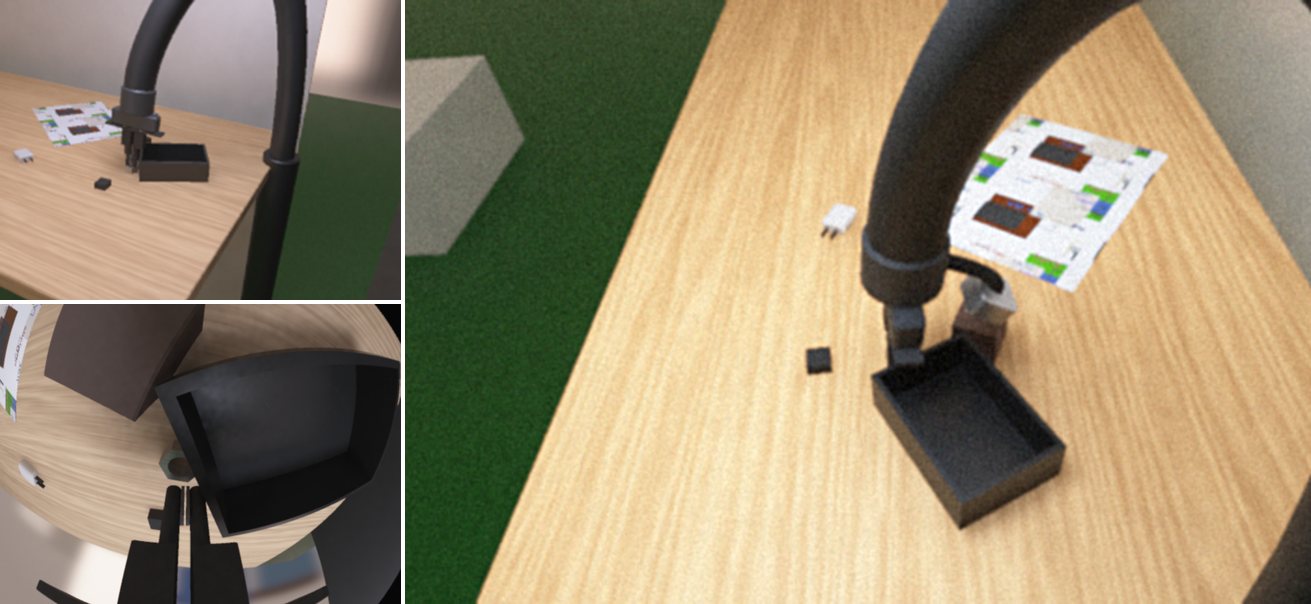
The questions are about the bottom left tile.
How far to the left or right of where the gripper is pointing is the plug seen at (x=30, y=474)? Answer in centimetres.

Estimate: 22.5 centimetres left.

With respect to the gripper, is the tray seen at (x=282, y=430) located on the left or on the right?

Right, that's it.

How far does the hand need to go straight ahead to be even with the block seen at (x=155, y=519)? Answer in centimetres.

1.5 centimetres from the fingertips.

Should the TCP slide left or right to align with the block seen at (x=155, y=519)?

left

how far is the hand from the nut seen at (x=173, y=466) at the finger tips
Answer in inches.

0.8 inches, roughly.

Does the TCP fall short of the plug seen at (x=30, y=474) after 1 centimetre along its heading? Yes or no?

Yes

